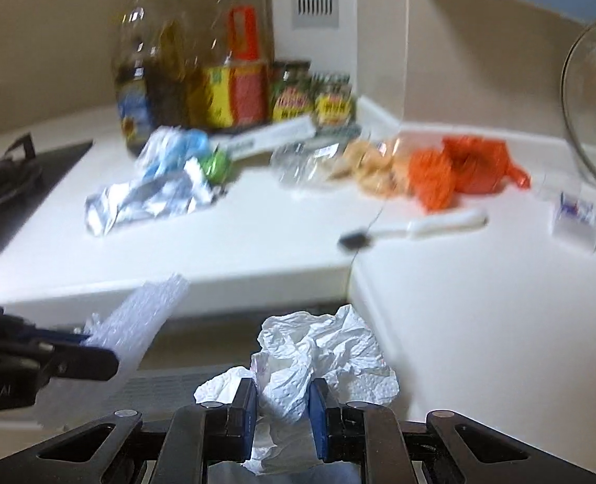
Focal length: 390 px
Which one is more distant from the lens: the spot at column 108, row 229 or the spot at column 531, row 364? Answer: The spot at column 108, row 229
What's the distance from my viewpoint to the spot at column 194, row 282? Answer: Roughly 0.309 m
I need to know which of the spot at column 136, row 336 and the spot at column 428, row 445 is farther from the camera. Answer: The spot at column 136, row 336
